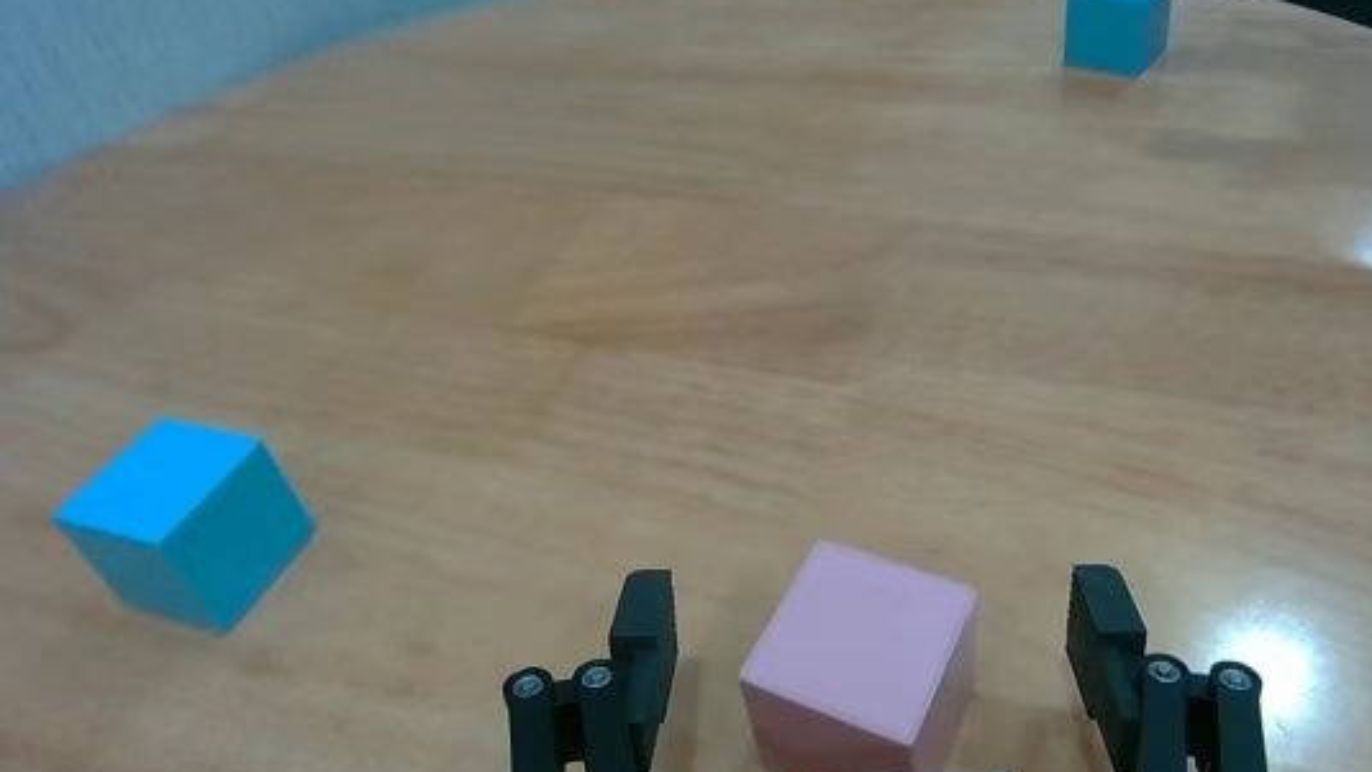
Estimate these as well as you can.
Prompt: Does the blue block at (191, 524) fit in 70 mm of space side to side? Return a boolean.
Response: True

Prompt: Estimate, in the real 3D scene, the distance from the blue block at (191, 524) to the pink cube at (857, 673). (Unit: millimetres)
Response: About 140 mm

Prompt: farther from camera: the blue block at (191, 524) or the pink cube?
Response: The blue block

